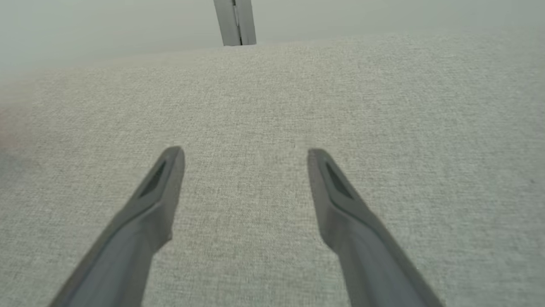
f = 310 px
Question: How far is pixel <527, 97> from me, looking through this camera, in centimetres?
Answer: Somewhere near 24.0 cm.

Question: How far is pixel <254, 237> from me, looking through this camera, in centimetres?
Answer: Somewhere near 17.1 cm.

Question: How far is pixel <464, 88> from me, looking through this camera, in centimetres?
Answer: Somewhere near 25.2 cm.

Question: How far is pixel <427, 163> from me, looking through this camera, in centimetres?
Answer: Somewhere near 19.9 cm.

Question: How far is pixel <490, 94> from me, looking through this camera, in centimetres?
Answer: Somewhere near 24.4 cm.

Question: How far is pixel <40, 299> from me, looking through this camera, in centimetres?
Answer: Somewhere near 15.5 cm.

